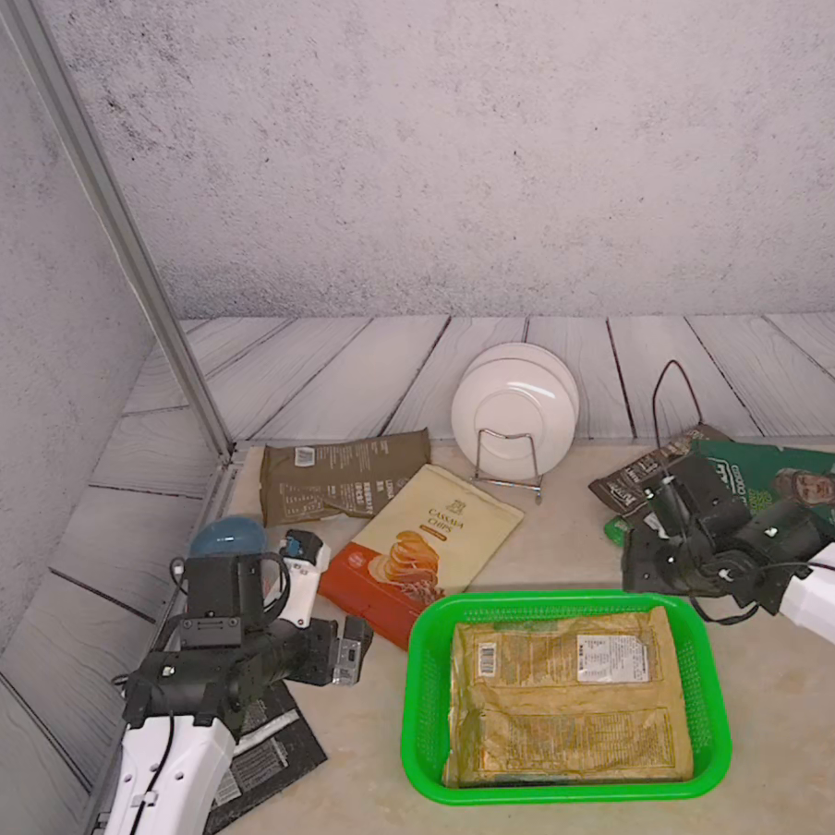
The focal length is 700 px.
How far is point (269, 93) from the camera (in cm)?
84.5
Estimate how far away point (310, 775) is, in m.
0.862
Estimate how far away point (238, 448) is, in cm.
126.8
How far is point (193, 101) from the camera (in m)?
0.848
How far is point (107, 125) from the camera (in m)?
0.863
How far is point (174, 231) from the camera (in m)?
0.968
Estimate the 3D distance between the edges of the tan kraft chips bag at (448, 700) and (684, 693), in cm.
29.8
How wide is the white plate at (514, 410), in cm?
20.4
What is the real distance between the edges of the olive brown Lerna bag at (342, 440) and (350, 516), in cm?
17.6
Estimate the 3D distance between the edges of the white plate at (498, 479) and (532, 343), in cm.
22.2
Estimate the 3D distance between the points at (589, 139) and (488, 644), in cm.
65.7
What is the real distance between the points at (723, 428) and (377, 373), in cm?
61.4
